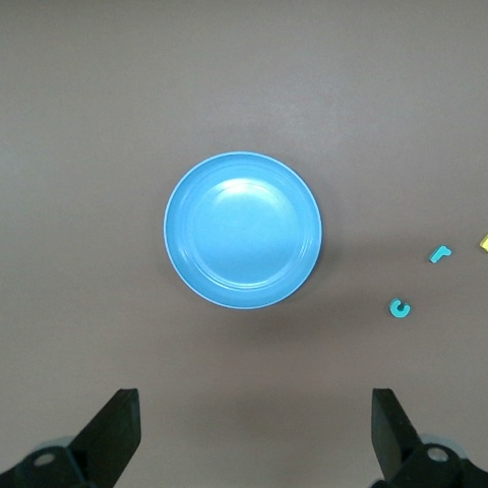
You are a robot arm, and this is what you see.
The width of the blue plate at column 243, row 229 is 198 millimetres.
